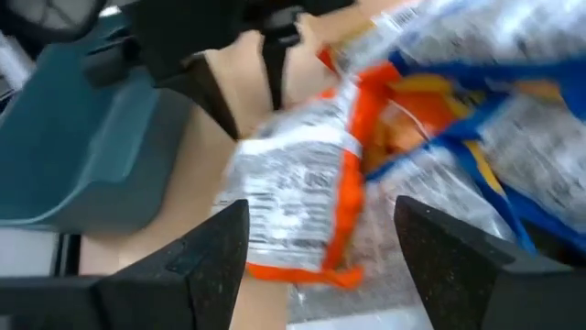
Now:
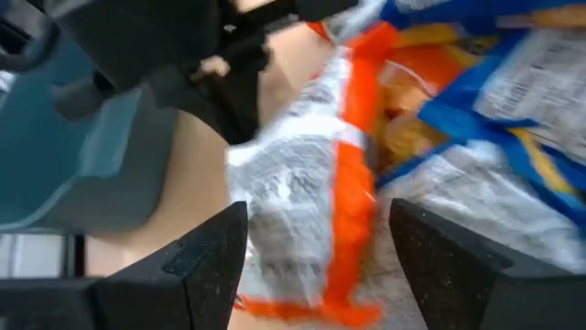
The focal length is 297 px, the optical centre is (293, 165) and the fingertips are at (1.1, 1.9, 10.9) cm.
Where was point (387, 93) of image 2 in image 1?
[387, 130]
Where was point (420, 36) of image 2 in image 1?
[420, 84]
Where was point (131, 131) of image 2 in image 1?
[146, 130]
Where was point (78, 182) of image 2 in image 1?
[89, 185]
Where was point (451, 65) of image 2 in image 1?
[447, 112]
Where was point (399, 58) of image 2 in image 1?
[400, 100]
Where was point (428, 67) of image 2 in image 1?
[425, 111]
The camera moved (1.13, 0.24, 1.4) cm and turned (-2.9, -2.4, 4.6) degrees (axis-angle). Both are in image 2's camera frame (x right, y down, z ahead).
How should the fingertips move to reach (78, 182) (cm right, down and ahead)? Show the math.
Same point in image 1: (89, 185)
Lens distortion: small
With the camera's turn undone = (89, 185) rotated by (2.9, 2.4, -4.6) degrees = (109, 185)
Disparity in x = 109 - 78 = 31 px
Pixels from centre = 109 - 293 = -184 px
Depth = (focal length * move right - pixels from centre * move ahead) / disparity = (297 * 1.13 - (-184) * 1.4) / 31 = (335.61 - (-257.6)) / 31 = 593.21 / 31 = 19.1 cm
Right of the camera ~ -14.0 cm
Down from the camera ~ 1.1 cm
From the fingertips = (right, down, depth) - fingertips = (-14.0, 1.1, 19.1) - (1.1, 1.9, 10.9) = (-15.1, -0.8, 8.2) cm
Would closing now pinch that exact spot? no
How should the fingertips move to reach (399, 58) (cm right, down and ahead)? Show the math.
Same point in image 1: (400, 100)
Lens distortion: small, but there's too little parallax to triangulate reliably
Depth ~ 14.9 cm
Right of the camera = (x - centre x) * depth / focal length = (399 - 293) * 14.9 / 297 = 5.3 cm
Down from the camera = (y - centre y) * depth / focal length = (58 - 165) * 14.9 / 297 = -5.4 cm
From the fingertips = (right, down, depth) - fingertips = (5.3, -5.4, 14.9) - (1.1, 1.9, 10.9) = (4.2, -7.3, 4.0) cm
Would closing now pinch that exact spot? no
